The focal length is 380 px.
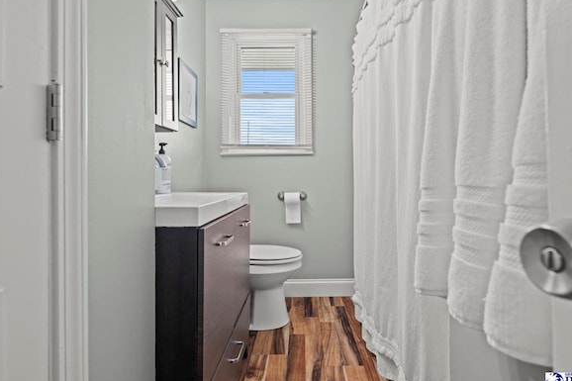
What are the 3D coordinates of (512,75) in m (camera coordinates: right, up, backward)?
(0.38, 0.19, -0.63)

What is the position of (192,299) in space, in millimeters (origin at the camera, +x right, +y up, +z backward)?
(-270, -315, -1127)

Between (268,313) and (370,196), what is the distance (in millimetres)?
1005

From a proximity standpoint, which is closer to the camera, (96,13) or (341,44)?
(96,13)

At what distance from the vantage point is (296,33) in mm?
2946

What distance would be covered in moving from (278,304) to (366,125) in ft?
4.00

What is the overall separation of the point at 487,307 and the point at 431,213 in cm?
41

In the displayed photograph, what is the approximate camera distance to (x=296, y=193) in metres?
2.92

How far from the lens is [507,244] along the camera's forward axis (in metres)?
0.52

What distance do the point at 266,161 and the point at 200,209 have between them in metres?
1.87

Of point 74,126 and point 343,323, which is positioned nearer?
point 74,126

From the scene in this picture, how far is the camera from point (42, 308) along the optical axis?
26.8 inches

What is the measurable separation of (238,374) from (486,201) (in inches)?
55.7

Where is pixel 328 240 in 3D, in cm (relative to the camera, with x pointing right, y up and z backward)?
(33, -39, -300)

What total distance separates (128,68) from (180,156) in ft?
4.62

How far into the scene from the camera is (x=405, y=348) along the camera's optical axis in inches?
51.4

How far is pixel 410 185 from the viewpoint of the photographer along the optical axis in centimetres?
123

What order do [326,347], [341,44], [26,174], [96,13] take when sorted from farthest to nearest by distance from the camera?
[341,44], [326,347], [96,13], [26,174]

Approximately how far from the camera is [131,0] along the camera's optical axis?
101cm

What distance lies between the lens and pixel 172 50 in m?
2.07

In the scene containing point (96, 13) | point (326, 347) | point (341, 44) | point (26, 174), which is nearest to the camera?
point (26, 174)

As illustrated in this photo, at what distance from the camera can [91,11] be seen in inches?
32.4

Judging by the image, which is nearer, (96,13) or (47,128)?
(47,128)
